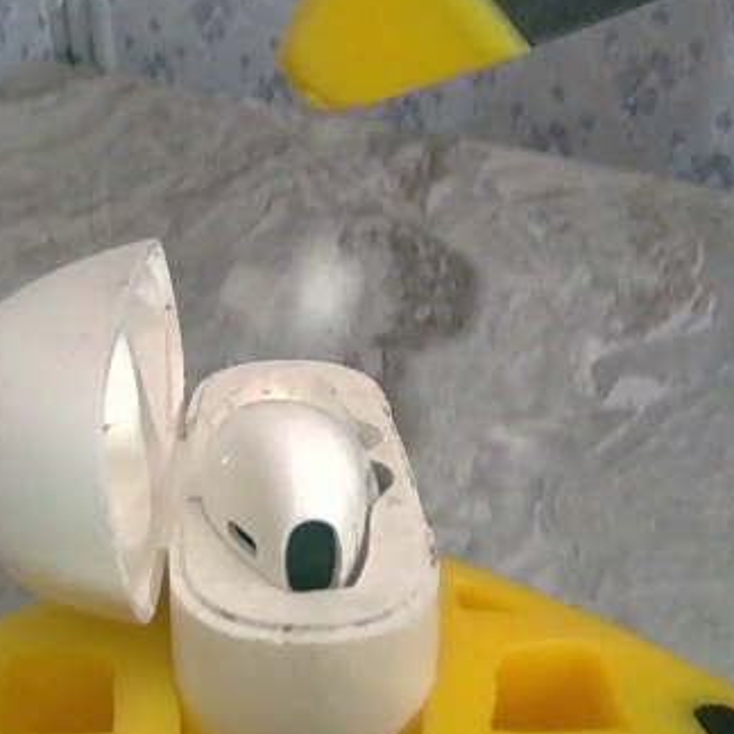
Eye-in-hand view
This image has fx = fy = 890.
Ignore everything else; how wide is the earbud?
=> Looks like 12 mm.
The earbud is how far from the camera?
=> 60 mm from the camera.
Tell me the distance between the lid at [60, 397] and the earbud at [286, 492].
=> Estimated: 17 mm.
Tell me the distance from the camera to the lid.
=> I'd say 59 mm.
